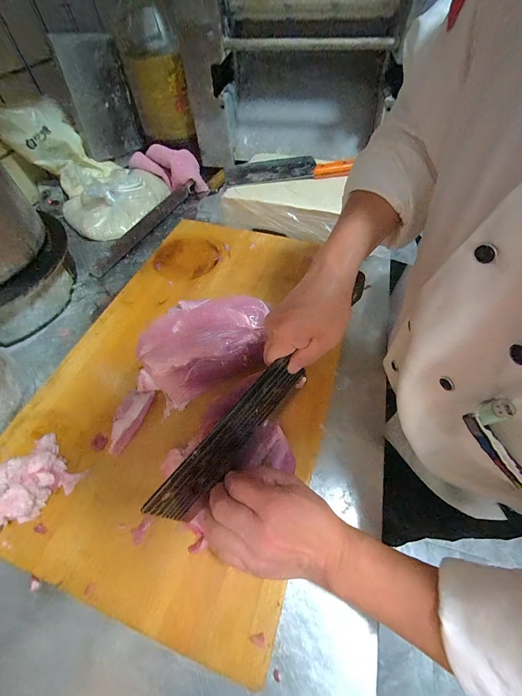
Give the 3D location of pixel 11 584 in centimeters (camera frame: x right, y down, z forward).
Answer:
(-25.1, 23.8, 27.9)

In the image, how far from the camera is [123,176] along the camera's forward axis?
0.612m

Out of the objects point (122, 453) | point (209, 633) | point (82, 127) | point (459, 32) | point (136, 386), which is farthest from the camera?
point (82, 127)

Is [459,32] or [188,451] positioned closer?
[459,32]

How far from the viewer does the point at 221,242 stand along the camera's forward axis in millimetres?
525

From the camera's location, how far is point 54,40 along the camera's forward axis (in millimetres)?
485

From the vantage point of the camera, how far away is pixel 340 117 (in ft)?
2.067

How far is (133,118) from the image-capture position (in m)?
0.647

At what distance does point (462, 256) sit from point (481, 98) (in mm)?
100

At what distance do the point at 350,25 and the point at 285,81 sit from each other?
0.136 meters

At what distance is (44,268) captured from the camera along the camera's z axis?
16.12 inches

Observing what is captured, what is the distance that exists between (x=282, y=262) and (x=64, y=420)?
40.2 cm

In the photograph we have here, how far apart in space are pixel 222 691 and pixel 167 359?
0.307 metres

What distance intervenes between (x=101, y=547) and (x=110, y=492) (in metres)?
0.049

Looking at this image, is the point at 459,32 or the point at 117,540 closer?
the point at 459,32

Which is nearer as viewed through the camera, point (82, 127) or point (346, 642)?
point (346, 642)

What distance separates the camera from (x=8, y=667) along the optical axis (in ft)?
0.801

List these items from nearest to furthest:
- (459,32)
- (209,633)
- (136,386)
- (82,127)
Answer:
(459,32)
(209,633)
(136,386)
(82,127)

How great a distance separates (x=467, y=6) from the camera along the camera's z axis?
0.178 m

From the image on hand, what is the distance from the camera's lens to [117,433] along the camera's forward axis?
0.326 metres

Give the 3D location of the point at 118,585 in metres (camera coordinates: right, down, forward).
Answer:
(-0.133, 0.222, 0.259)

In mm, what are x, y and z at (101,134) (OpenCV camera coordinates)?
(-374, -500, 648)

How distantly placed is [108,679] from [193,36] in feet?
3.099
